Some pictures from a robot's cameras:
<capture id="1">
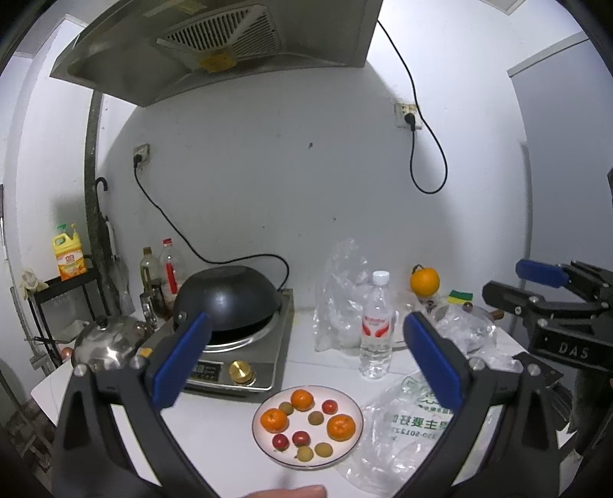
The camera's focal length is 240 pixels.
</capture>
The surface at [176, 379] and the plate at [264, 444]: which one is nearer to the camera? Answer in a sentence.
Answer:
Measured from the camera, the closer of the surface at [176, 379] and the plate at [264, 444] is the surface at [176, 379].
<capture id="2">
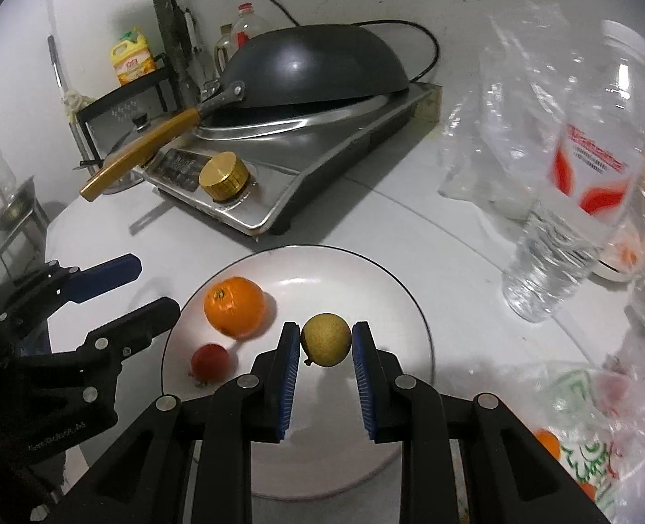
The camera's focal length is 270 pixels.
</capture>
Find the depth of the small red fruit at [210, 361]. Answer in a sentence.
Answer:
The camera depth at the small red fruit at [210, 361] is 15.8 centimeters.
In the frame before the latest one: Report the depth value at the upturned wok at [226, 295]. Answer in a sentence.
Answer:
The upturned wok at [226, 295] has a depth from the camera of 51.5 centimeters.
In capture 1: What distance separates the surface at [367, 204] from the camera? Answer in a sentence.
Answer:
The estimated depth of the surface at [367, 204] from the camera is 70.4 centimeters.
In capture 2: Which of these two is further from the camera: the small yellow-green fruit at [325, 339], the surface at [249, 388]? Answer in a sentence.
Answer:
Looking at the small yellow-green fruit at [325, 339] and the surface at [249, 388], the one further back is the small yellow-green fruit at [325, 339].
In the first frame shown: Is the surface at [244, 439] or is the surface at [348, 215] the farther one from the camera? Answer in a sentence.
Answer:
In terms of distance to the camera, between the surface at [244, 439] and the surface at [348, 215] the larger belongs to the surface at [348, 215].
